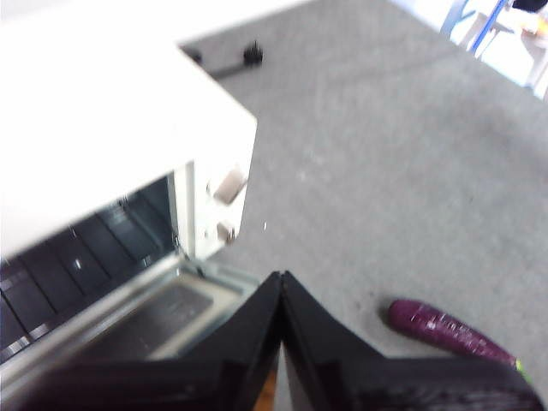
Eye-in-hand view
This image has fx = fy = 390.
<question>The eggplant located at (415, 318) is on the left or the right of the end effector?</question>
<answer>right</answer>
<question>how far is the eggplant located at (415, 318) off the gripper line vertically in the hand cam
Measure in m. Roughly is fine.</question>
<answer>down: 0.21 m</answer>
<question>Tell me the along-axis distance from the gripper's tips to the eggplant located at (415, 318). Measure in m. Roughly is fine.</question>
<answer>around 0.27 m</answer>
